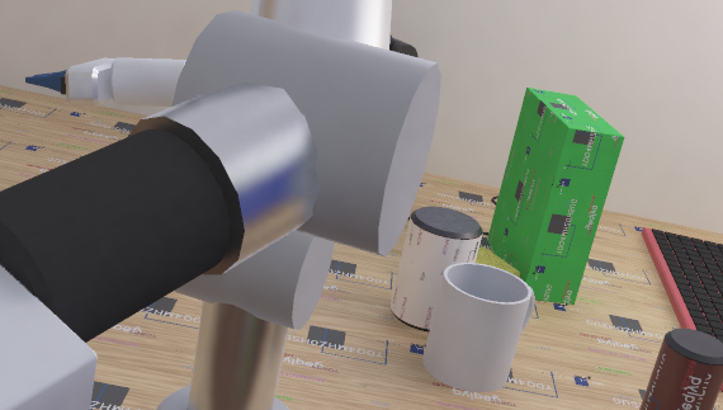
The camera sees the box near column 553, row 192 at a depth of 105.9 cm.
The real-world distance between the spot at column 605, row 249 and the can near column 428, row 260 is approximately 43.8 cm.
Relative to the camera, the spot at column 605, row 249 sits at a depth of 130.7 cm.
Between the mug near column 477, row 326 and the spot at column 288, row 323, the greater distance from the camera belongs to the mug near column 477, row 326.
